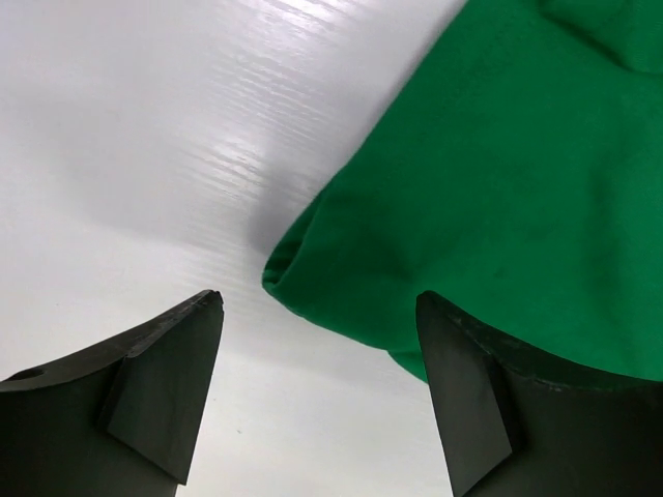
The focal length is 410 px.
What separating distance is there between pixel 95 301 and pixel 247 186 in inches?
3.79

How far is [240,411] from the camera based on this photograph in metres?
0.209

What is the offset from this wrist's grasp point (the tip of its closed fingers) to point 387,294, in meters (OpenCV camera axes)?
(0.027, 0.000, 0.012)

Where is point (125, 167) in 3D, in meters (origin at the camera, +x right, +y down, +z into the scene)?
(-0.081, -0.034, 0.156)

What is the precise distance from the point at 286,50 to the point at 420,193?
66 mm

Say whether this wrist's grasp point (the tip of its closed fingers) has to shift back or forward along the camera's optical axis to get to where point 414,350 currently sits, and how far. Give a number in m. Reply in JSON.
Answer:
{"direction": "forward", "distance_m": 0.023}

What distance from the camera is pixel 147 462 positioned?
96mm

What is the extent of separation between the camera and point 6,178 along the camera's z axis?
0.163m

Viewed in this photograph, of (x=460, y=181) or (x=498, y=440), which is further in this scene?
(x=460, y=181)

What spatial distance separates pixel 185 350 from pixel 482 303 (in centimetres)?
11.2

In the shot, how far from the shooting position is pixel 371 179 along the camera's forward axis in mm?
145

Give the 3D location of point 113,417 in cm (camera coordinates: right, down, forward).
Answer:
(-4.5, 3.3, 8.1)

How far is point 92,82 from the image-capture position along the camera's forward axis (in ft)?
0.469

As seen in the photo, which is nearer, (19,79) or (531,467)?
(531,467)

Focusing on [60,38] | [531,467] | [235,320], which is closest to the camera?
[531,467]

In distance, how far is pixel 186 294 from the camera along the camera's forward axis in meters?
0.180

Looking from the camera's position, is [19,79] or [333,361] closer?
[19,79]

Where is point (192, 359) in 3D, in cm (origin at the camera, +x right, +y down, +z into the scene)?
(-4.4, 3.3, 12.5)

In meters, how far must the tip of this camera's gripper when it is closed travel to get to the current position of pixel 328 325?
0.017

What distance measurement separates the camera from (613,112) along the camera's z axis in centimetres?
12.9

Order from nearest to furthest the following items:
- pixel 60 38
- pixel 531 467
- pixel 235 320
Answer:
pixel 531 467 → pixel 60 38 → pixel 235 320

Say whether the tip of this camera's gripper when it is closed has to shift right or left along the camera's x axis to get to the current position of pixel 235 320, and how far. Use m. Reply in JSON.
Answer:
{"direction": "left", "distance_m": 0.039}

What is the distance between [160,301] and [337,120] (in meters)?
0.113

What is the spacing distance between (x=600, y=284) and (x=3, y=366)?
0.938ft

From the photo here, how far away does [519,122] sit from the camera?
0.437 ft

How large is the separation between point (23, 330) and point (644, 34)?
27.5 cm

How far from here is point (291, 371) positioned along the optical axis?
0.193 m
